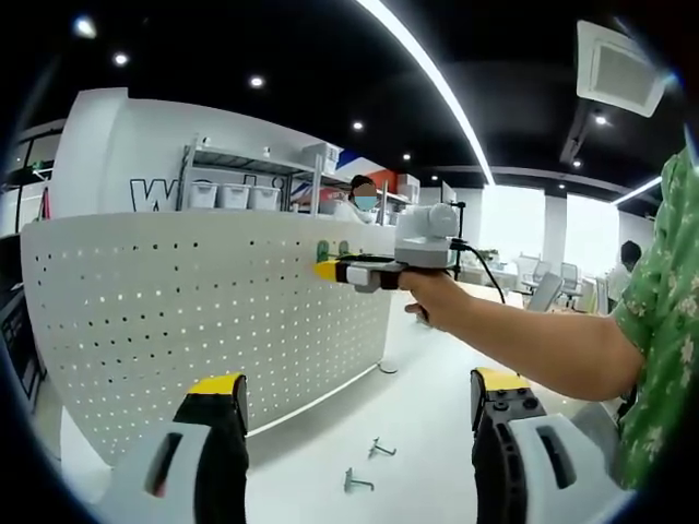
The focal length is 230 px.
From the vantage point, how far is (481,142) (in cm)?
329.8

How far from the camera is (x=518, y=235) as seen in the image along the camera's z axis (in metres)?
4.643

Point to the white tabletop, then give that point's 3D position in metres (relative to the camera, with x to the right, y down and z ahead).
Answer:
[415,415], at (0.126, 0.308, 0.399)

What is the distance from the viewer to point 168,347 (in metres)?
0.201

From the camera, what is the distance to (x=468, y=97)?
83.79 inches

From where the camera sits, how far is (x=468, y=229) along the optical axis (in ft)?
17.992

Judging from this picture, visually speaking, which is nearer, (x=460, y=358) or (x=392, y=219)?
(x=460, y=358)

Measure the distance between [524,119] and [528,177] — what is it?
254.7 cm

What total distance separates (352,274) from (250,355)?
193 millimetres

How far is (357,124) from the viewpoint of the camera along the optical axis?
3.246 m

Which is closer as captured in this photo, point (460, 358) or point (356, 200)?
point (460, 358)

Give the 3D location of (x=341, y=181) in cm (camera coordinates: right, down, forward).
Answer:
(-19.1, -120.6, 308.9)

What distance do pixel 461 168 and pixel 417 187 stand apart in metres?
1.163

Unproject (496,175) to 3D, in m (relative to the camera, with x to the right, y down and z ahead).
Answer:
(3.441, -2.249, 4.529)

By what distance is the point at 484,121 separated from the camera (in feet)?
8.534

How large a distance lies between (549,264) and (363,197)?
15.922 feet

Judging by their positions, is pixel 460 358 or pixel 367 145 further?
pixel 367 145

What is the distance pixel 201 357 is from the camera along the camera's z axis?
23.8cm
